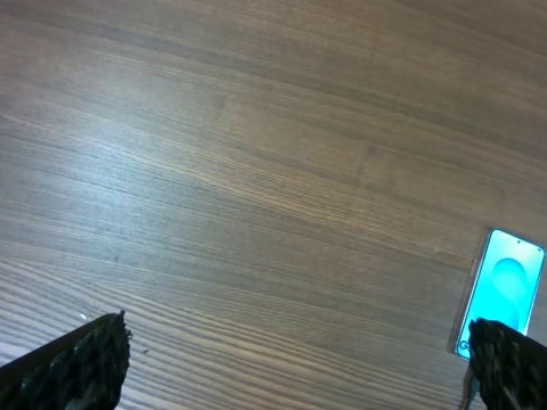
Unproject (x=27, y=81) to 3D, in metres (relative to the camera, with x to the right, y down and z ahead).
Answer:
(-0.249, -0.126, 0.398)

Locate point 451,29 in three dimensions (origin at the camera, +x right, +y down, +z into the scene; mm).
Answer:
(219, -217, 434)

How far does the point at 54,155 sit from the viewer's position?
0.388 meters

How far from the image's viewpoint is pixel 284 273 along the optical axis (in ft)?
1.247

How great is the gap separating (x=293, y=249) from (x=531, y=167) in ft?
0.990

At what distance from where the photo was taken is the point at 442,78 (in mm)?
423

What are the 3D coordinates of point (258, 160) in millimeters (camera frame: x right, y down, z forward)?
(-15, -48, 397)

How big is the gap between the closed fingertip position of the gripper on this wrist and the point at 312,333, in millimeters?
296

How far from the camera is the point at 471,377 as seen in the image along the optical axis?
0.372m

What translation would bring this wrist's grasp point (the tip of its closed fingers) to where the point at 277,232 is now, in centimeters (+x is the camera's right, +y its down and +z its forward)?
(-0.3, -0.5, 29.1)

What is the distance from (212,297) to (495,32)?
18.18 inches

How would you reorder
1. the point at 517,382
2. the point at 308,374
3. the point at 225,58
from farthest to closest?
the point at 225,58 > the point at 308,374 > the point at 517,382

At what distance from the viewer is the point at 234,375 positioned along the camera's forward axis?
1.193ft

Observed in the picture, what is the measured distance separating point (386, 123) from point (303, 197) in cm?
13.0

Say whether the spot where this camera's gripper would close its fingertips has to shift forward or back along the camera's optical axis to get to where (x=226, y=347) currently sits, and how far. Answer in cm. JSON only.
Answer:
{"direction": "forward", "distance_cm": 27.2}

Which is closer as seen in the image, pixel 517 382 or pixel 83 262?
pixel 517 382

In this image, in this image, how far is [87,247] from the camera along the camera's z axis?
0.376m

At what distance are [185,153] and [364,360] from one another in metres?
0.283

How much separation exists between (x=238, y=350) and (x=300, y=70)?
1.005 ft

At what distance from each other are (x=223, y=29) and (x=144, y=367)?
363 millimetres

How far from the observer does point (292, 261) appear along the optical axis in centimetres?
38.2

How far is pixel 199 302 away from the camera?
0.372 meters

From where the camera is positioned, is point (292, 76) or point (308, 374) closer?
point (308, 374)

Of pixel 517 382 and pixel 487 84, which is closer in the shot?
pixel 517 382

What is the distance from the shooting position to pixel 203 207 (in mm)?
387

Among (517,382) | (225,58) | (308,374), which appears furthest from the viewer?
(225,58)

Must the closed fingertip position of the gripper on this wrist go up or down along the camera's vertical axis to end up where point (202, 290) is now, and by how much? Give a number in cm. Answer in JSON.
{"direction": "down", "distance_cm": 5.1}
